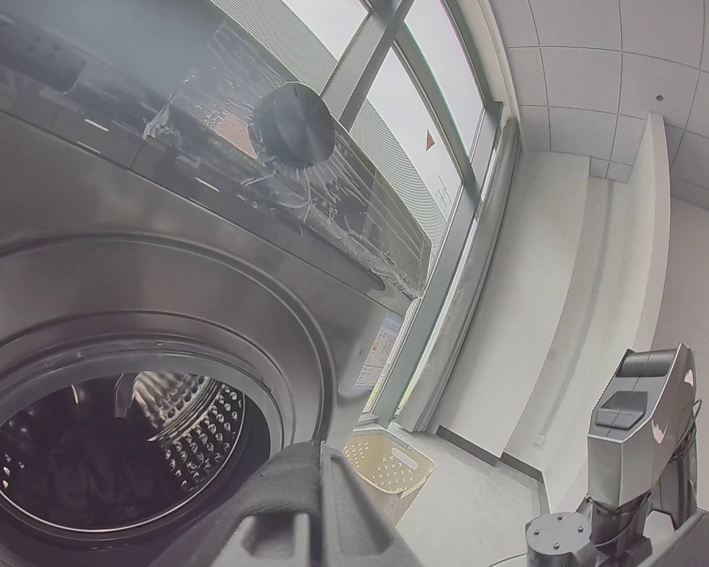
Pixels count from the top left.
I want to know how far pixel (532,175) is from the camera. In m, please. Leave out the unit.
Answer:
2.461
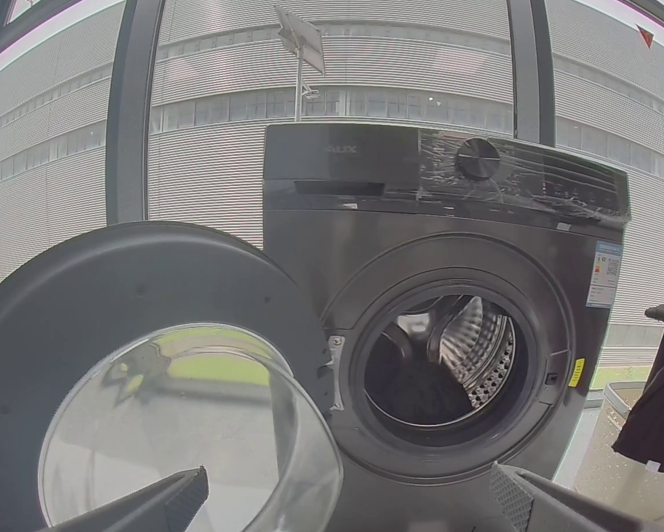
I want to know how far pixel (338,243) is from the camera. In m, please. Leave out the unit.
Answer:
0.427
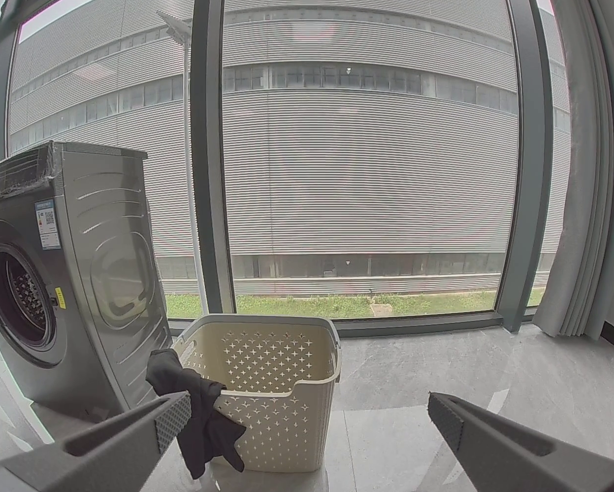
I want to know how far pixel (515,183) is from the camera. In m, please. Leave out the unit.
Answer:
1.067
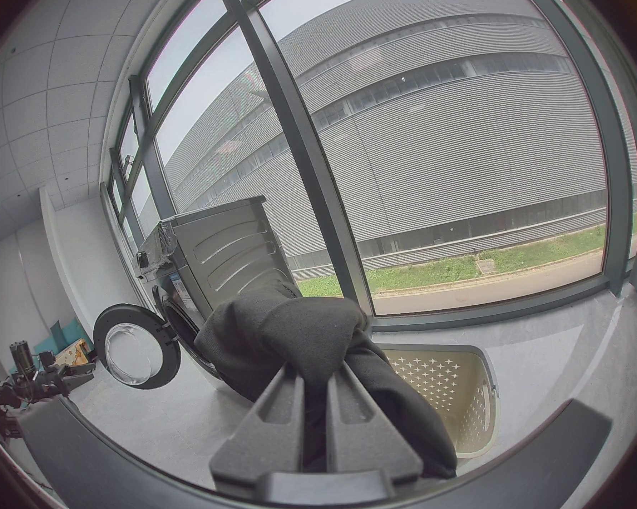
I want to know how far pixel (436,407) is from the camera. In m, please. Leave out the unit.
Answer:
0.435
